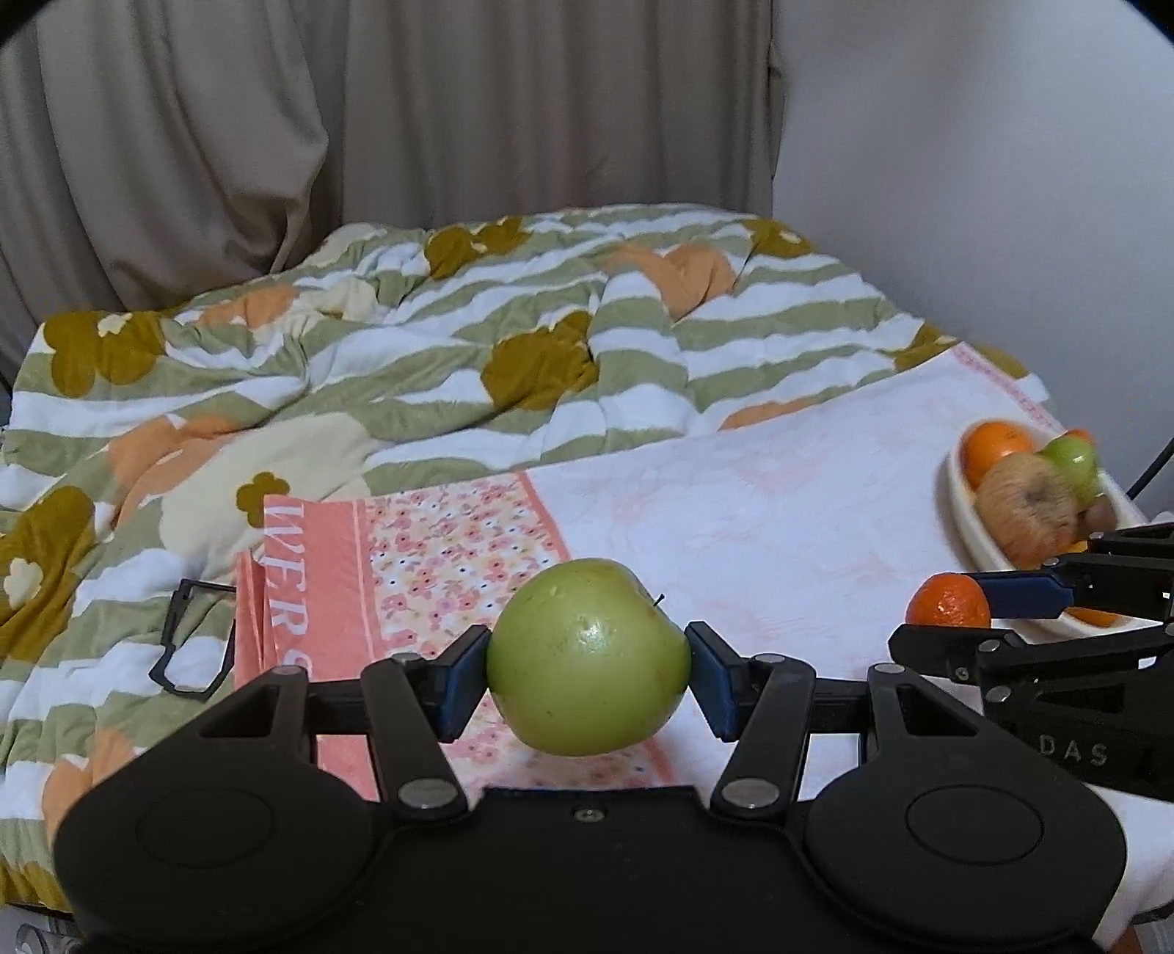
Left/right direction to push the white plate at pixel (984,551) to the green apple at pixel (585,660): left.
the white plate at pixel (984,551) is the destination; in depth from the camera, the green apple goes farther
